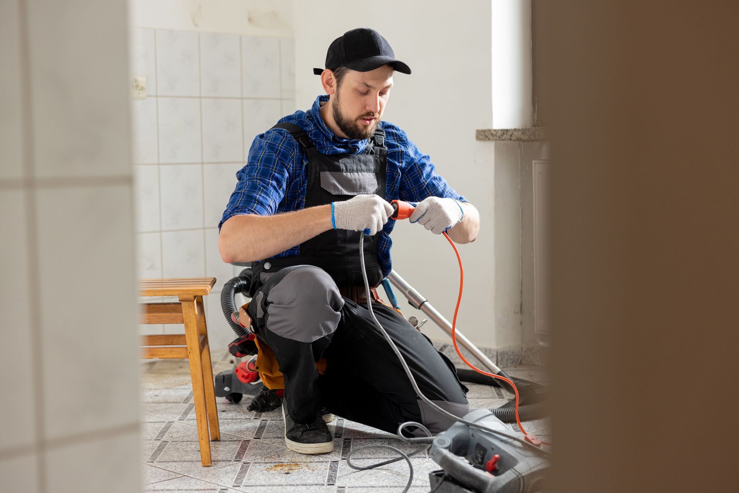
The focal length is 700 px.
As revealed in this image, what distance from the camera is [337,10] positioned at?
3.03 meters

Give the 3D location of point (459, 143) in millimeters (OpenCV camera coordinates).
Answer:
(347, -396, 2689)

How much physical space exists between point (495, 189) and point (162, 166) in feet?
4.45

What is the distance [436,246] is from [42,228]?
236 centimetres

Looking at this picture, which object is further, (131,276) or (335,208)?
(335,208)

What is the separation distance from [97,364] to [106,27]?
0.77 ft

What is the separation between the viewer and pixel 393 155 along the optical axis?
6.66ft

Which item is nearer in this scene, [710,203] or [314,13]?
[710,203]

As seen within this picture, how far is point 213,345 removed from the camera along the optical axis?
3.05m

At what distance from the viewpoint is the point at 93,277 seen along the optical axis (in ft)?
1.61

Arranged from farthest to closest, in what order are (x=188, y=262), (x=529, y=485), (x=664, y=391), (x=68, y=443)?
(x=188, y=262)
(x=529, y=485)
(x=664, y=391)
(x=68, y=443)

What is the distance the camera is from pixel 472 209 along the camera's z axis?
2012 mm

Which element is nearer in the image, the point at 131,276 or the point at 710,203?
the point at 131,276

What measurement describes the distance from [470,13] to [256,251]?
4.61 feet

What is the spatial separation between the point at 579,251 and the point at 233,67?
267 centimetres

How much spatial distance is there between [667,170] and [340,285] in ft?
4.62

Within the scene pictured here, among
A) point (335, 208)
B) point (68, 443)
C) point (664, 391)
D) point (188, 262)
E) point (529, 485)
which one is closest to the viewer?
point (68, 443)

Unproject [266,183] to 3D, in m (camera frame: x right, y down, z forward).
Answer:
(-0.27, -0.16, 1.80)

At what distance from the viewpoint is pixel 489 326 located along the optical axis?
2660 millimetres

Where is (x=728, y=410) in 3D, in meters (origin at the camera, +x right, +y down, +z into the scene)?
(0.33, 0.15, 0.64)

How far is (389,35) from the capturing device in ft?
9.41

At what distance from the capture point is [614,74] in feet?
1.81

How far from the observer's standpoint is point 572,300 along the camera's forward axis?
55 centimetres
